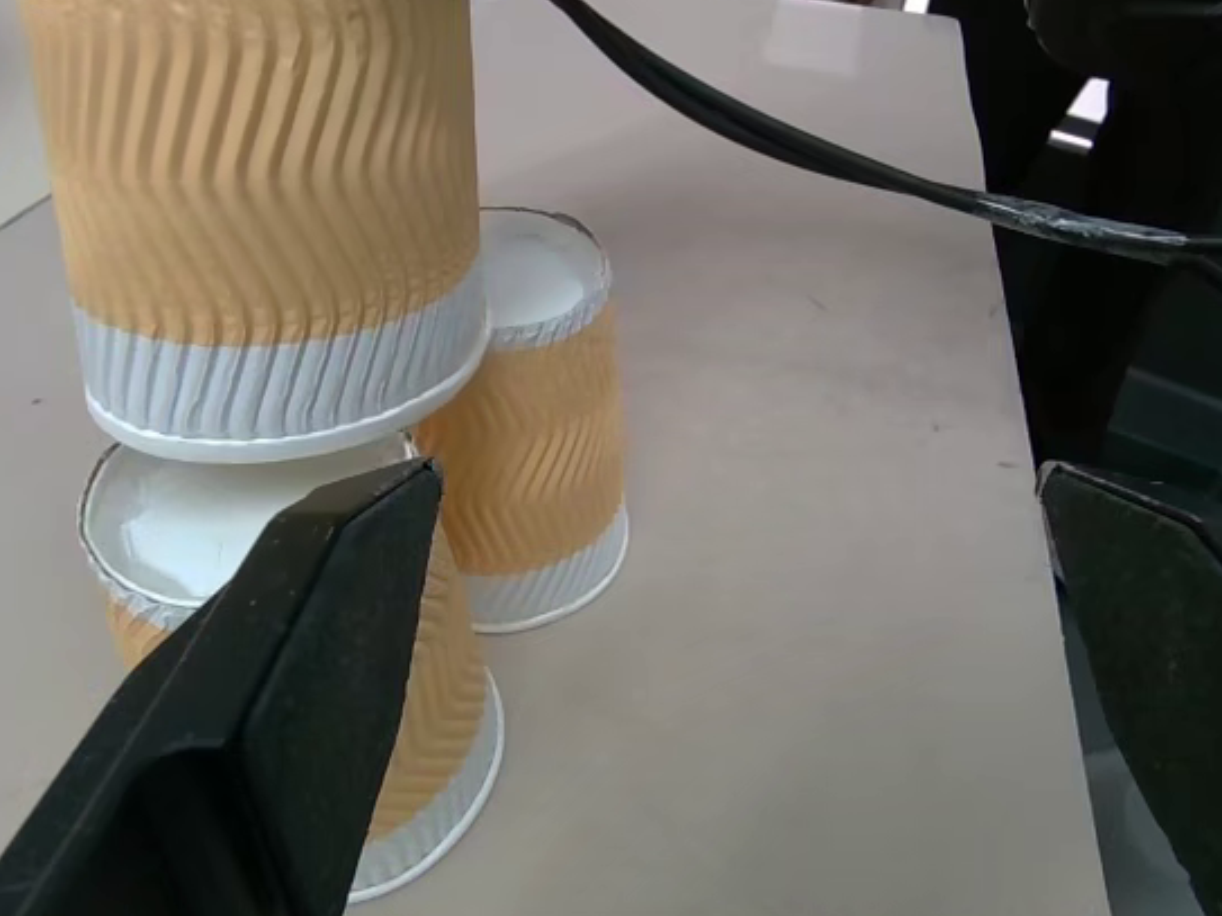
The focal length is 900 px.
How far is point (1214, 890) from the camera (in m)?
0.073
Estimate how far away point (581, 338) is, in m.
0.191
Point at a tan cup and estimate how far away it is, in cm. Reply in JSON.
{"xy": [255, 84], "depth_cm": 10.9}
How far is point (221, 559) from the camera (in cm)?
13.4
